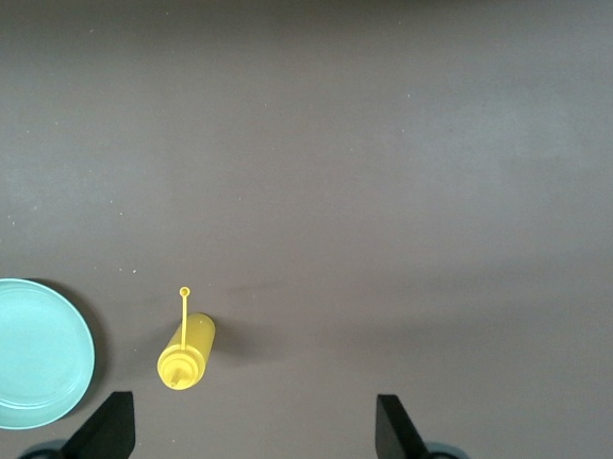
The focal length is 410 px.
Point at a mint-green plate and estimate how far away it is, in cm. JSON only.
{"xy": [18, 342], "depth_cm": 53.8}
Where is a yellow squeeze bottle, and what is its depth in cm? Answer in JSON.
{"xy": [181, 366], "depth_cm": 40.4}
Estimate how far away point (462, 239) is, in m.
0.561
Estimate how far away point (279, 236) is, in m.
0.547
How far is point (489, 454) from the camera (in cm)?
59.6
